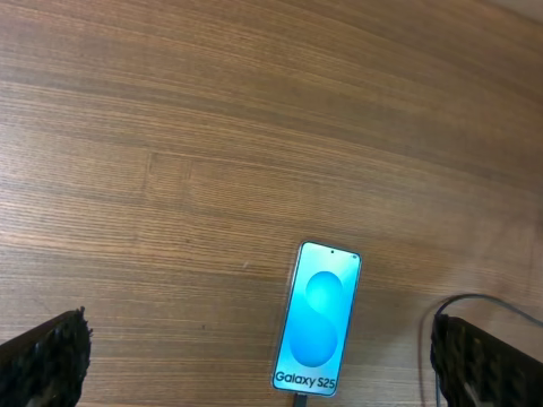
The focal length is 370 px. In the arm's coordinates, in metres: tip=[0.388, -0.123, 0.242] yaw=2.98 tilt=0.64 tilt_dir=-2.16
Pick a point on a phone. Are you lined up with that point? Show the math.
Phone: pixel (326, 275)
Spot straight below the gripper: (184, 271)
Offset right in the image ≈ 0.141 m
Offset up in the image ≈ -0.004 m
Image right, in the arm's axes = (cos(yaw), sin(yaw)) = (cos(2.98), sin(2.98)) = (-0.987, 0.161)
Image up, in the arm's axes = (-sin(yaw), cos(yaw)) = (-0.161, -0.987)
Move = offset right * image right + offset up * image up = 0.141 * (-0.987, 0.161) + (-0.004) * (-0.161, -0.987) = (-0.139, 0.027) m
Goal = tip + move = (0.388, -0.123) + (-0.139, 0.027) = (0.249, -0.096) m
Length of the move = sqrt((-0.139)^2 + 0.027^2) = 0.142 m
Lined up (within 0.02 m)? 0.142 >= 0.02, so no
